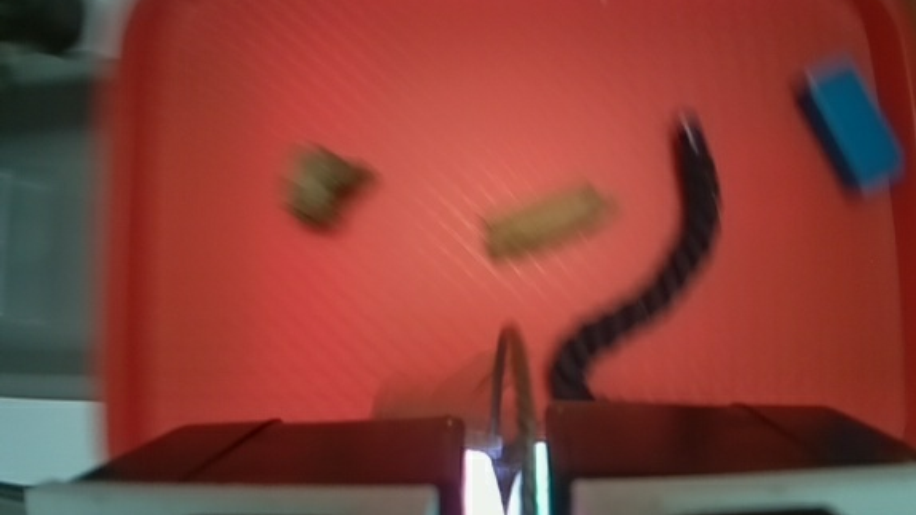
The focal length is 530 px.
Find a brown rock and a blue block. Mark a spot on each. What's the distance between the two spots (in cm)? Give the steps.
Brown rock: pixel (323, 184), depth ≈ 24.3 cm
Blue block: pixel (849, 129), depth ≈ 25.6 cm
Offset in the image plane ≈ 26.2 cm
Depth offset = 25.6 − 24.3 = 1.3 cm
Distance = √(offset in the image plane² + depth offset²) = √(26.2² + 1.3²) = 26.2 cm
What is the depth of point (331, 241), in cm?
25.6
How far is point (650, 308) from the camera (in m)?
0.26
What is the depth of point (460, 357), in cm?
25.5
